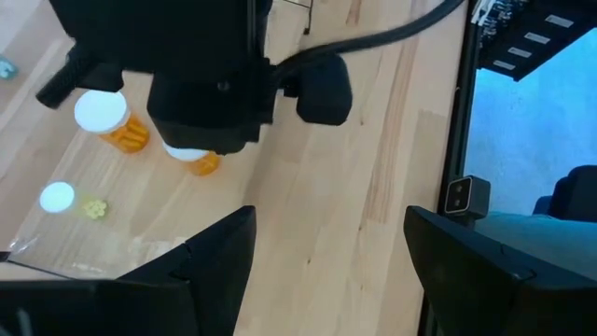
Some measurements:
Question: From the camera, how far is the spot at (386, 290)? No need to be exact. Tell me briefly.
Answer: 14in from the camera.

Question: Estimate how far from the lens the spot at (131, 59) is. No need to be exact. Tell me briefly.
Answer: Estimated at 4in.

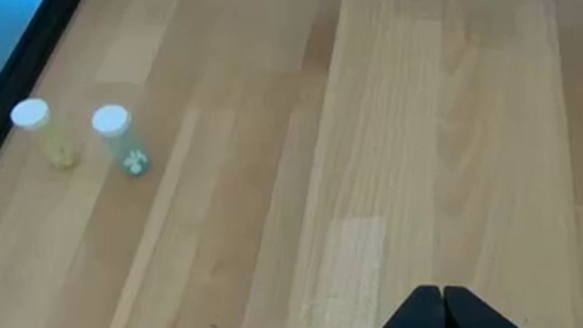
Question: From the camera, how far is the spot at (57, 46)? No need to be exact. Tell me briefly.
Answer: 24in from the camera.

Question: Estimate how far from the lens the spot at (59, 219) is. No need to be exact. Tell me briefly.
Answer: Estimated at 20in.

